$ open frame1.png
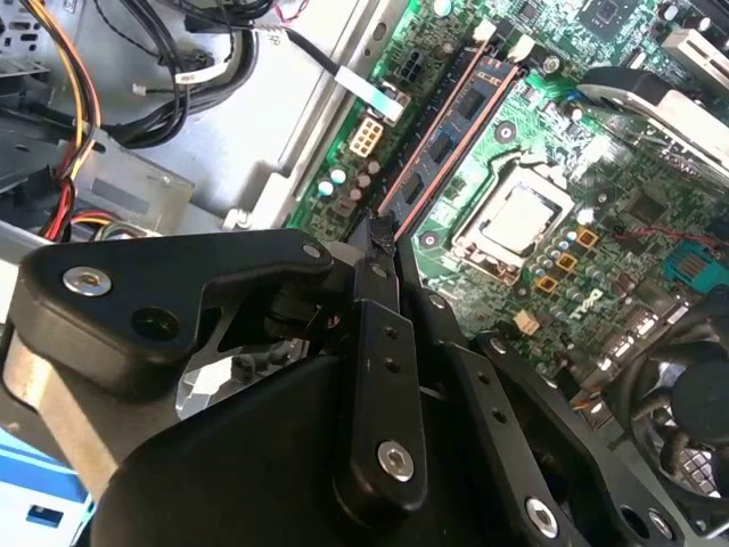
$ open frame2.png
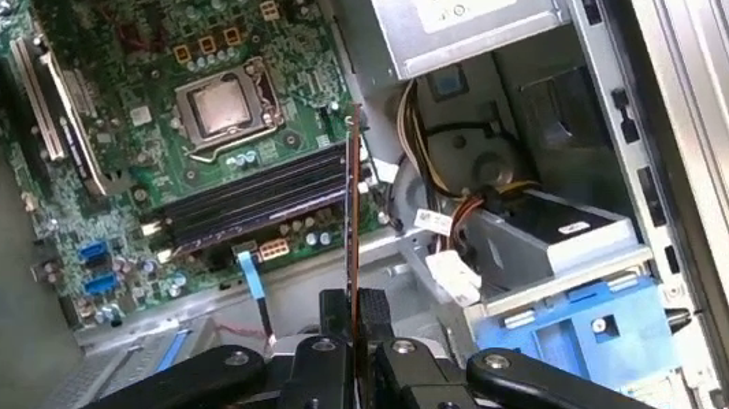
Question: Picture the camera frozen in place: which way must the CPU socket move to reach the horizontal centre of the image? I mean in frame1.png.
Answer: left

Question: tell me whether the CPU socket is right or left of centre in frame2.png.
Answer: left

